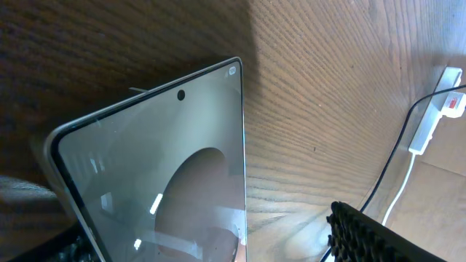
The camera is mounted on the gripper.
The horizontal and vertical correction to target the phone at column 141, row 162 is 1 inch to the left and 1 inch up.
